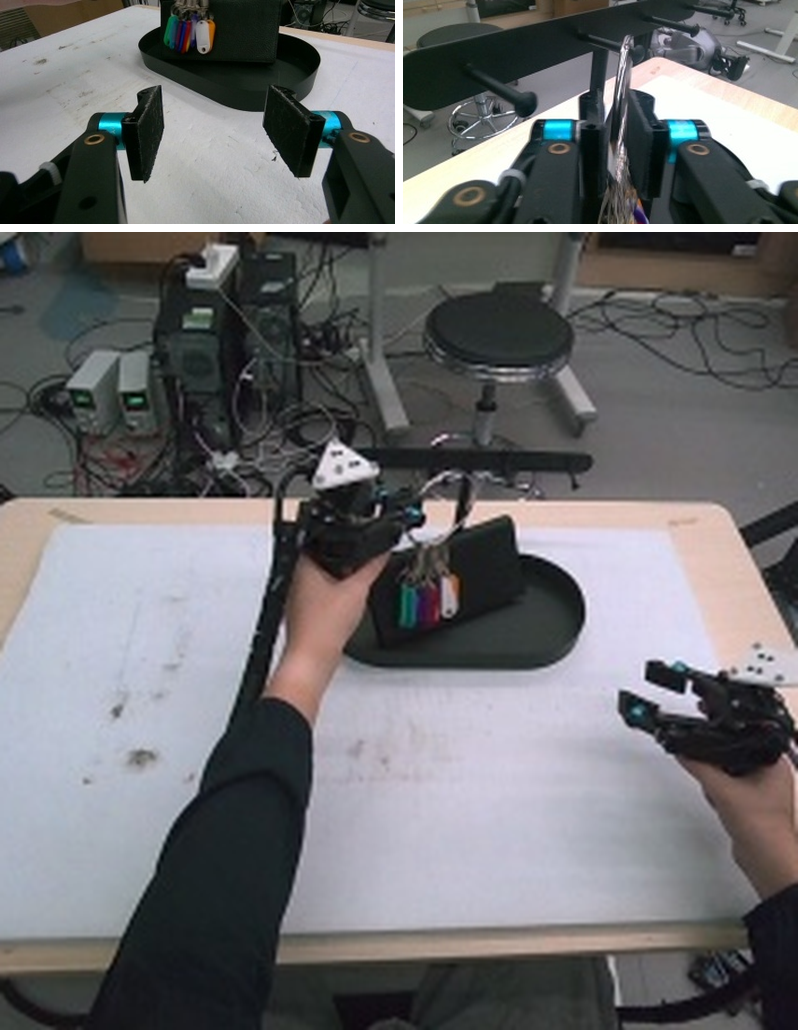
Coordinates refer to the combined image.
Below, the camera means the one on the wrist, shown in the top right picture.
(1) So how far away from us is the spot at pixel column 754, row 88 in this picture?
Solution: Roughly 177.2 centimeters.
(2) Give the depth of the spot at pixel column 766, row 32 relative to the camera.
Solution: Approximately 275.6 centimeters.
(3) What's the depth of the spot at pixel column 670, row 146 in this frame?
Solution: It's roughly 8.4 centimeters from the lens.
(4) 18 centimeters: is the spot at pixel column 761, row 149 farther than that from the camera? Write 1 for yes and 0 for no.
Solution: 1
